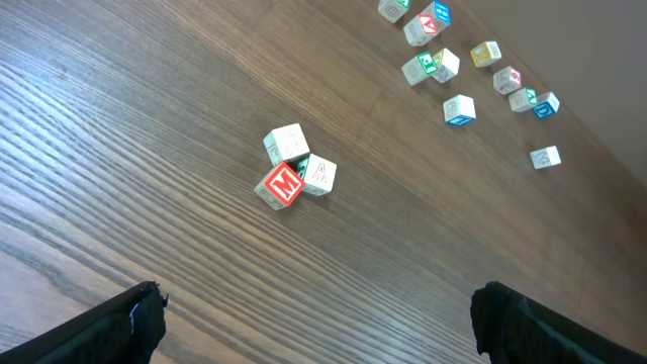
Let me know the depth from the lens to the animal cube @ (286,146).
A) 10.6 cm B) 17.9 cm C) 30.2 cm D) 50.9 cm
C
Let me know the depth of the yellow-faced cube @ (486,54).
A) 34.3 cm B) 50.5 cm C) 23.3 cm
B
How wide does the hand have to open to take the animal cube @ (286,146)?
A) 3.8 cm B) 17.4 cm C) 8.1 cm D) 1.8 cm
A
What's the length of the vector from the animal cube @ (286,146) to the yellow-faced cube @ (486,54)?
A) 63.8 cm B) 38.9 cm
B
